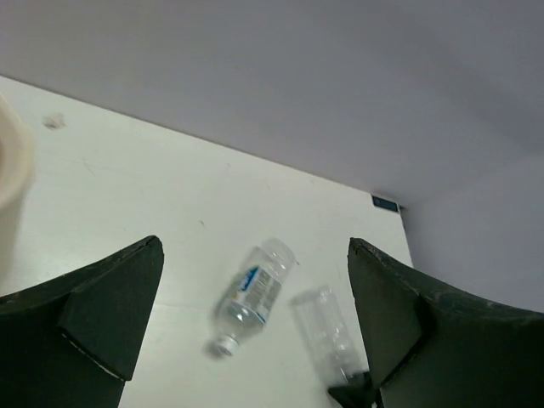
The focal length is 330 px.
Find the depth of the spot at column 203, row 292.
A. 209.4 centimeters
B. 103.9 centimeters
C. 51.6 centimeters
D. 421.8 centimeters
C. 51.6 centimeters
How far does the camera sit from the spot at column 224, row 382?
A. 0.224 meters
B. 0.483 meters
B. 0.483 meters
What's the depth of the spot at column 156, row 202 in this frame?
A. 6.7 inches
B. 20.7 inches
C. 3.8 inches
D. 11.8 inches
B. 20.7 inches
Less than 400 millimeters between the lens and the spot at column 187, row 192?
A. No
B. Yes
A. No
